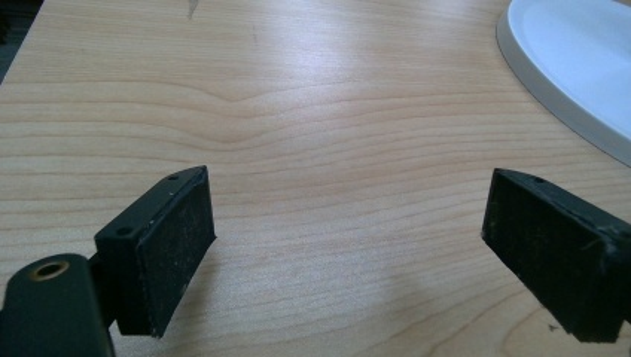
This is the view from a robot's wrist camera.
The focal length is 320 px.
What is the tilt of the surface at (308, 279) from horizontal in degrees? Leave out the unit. 0
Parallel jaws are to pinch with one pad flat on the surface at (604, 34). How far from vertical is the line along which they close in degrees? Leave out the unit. 1
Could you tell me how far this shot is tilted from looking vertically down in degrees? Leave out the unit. 36
